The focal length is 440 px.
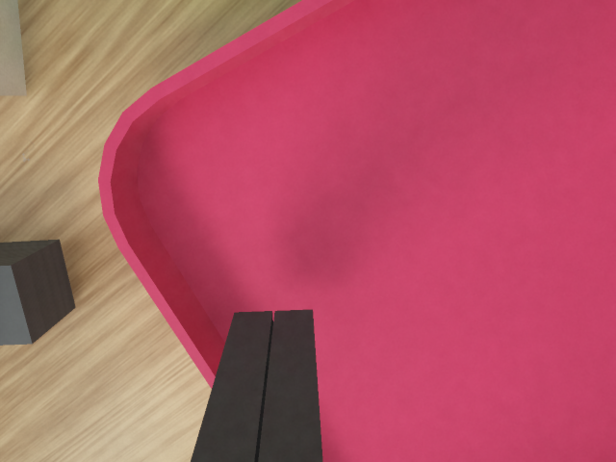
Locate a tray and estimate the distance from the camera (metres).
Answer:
(397, 217), 0.148 metres

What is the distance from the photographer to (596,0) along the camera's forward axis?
0.127 metres

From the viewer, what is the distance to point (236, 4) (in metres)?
0.134

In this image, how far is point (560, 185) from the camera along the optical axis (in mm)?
143

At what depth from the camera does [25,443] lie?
0.185 metres

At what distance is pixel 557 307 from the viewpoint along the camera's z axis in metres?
0.155

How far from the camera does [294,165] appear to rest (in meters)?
0.144

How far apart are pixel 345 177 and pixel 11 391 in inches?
6.19

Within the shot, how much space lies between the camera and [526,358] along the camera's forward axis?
0.161 m

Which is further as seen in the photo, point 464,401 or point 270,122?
point 464,401

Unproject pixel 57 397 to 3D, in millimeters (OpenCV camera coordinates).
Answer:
(-100, 67, 178)

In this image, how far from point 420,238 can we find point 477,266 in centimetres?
2.2

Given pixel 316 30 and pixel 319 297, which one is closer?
pixel 316 30

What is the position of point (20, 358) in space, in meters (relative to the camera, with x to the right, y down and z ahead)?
(-0.112, 0.050, 0.173)

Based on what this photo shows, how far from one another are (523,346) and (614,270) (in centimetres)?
4.0

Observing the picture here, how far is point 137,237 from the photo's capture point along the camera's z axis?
0.460ft

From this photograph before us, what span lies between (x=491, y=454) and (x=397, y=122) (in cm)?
13.4
